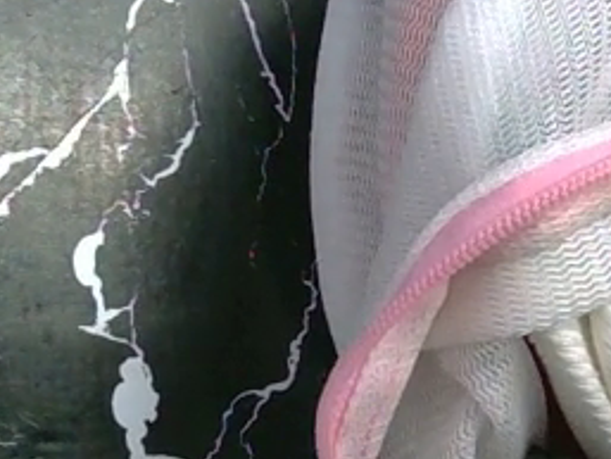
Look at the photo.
<question>Need depth of the surface at <564, 115> from the camera. I need it in m.</question>
<answer>about 0.125m</answer>
<question>Need depth of the surface at <345, 153> from the camera. I need it in m.</question>
<answer>about 0.154m</answer>
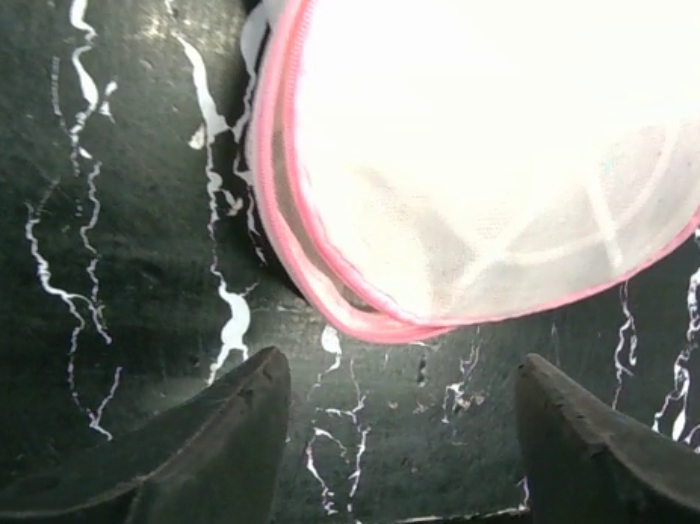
<question>Need depth of the surface at <489, 260> from the camera. I need it in m.</question>
<answer>about 0.202m</answer>
<question>Need depth of the surface at <50, 286> from the camera. I need it in m.</question>
<answer>about 0.199m</answer>
